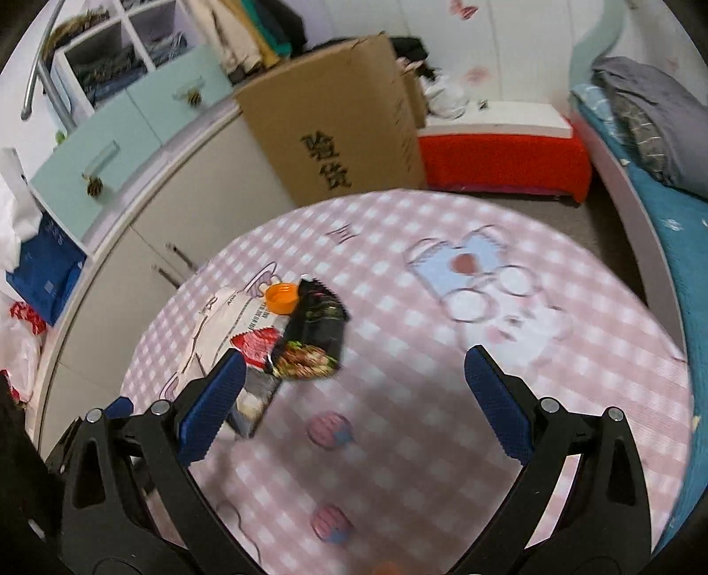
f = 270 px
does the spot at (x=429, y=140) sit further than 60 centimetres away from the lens yes
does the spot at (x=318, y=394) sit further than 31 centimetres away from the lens no
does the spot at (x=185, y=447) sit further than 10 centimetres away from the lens no
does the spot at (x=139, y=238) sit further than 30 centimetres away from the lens yes
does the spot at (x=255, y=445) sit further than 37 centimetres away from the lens no
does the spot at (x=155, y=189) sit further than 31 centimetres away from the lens yes
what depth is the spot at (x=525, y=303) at about 15.9 centimetres
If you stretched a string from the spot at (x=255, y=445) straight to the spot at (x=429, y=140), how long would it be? about 111.6 centimetres
